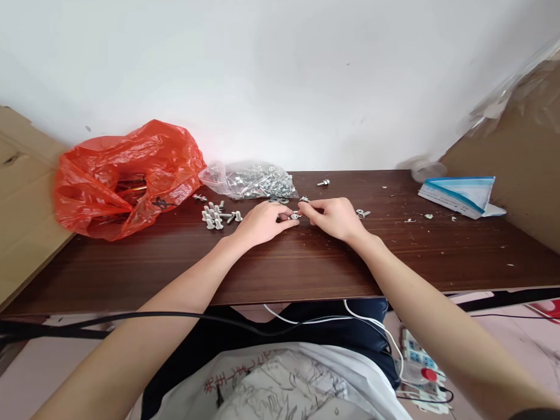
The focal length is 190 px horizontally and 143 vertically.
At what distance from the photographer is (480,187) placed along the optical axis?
1.268 ft

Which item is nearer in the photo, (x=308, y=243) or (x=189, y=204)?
(x=308, y=243)

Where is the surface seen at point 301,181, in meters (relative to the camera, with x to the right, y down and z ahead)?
(0.052, -0.091, 0.480)

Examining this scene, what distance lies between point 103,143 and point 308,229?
1.312 ft

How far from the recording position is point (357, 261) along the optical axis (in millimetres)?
299

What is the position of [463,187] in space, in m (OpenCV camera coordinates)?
(0.353, -0.056, 0.404)

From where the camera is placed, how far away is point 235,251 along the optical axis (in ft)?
0.808

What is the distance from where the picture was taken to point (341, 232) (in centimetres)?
28.3

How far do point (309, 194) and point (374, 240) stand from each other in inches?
7.94

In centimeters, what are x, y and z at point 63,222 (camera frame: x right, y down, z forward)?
(-33.0, 2.6, 27.6)

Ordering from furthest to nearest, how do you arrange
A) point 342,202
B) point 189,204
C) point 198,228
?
point 189,204
point 198,228
point 342,202

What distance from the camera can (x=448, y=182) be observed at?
16.19 inches

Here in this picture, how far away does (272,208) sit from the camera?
0.973 feet

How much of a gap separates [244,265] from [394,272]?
19.4 centimetres

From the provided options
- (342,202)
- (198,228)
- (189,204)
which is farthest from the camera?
(189,204)

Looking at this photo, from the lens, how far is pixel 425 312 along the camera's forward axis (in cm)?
21.1

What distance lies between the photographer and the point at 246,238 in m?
0.260

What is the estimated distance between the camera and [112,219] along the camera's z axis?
0.327m

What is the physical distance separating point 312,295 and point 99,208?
1.212 ft

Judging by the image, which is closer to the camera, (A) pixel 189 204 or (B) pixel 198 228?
(B) pixel 198 228

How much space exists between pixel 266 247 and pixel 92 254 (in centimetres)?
27.7

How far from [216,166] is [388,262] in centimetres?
34.4
